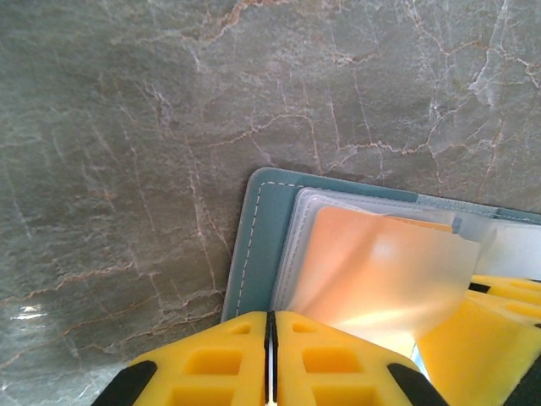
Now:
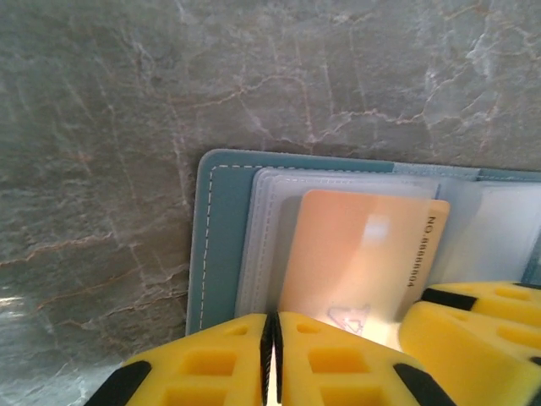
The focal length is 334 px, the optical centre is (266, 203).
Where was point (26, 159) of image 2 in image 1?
[58, 198]
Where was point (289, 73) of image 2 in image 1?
[297, 112]
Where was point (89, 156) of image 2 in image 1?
[113, 193]
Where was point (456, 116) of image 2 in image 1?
[460, 144]
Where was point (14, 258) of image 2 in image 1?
[45, 287]
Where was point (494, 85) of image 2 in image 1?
[498, 113]
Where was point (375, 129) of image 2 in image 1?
[381, 160]
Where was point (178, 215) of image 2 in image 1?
[194, 245]
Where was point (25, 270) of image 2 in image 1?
[55, 298]
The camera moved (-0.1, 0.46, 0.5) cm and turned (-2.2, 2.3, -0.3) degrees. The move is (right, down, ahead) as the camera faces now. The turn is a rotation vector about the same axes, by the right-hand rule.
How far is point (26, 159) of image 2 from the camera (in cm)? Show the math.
Match in image 1: (58, 198)
Lens distortion: small
Corrected for the turn = (58, 198) rotated by (2.2, -2.3, 0.3) degrees = (39, 184)
Disparity in y = 184 − 159 = 25 px
Pixels from centre = 184 − 203 = -19 px
Depth = (focal length × move down − pixels from centre × move ahead) / disparity = (334 × 0.46 − (-19) × 0.5) / 25 = (153.64 − (-9.5)) / 25 = 163.14 / 25 = 6.5 cm
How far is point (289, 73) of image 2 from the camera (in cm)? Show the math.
Match in image 1: (297, 112)
Lens distortion: small
Corrected for the turn = (297, 112) rotated by (2.2, -2.3, 0.3) degrees = (284, 98)
Disparity in y = 98 − 73 = 25 px
Pixels from centre = 98 − 203 = -105 px
Depth = (focal length × move down − pixels from centre × move ahead) / disparity = (334 × 0.46 − (-105) × 0.5) / 25 = (153.64 − (-52.5)) / 25 = 206.14 / 25 = 8.2 cm
